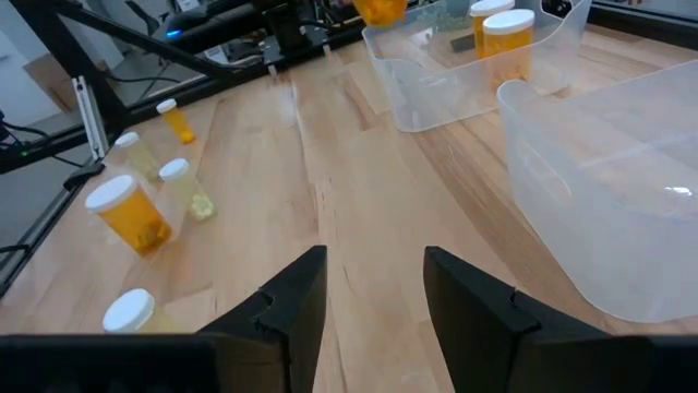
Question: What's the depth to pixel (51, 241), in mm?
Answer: 422 mm

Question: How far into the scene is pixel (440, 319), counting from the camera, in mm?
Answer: 92 mm

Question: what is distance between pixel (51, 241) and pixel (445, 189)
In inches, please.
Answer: 18.1 in

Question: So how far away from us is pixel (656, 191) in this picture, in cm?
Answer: 22.4 cm

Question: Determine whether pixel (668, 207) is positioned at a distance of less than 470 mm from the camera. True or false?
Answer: True

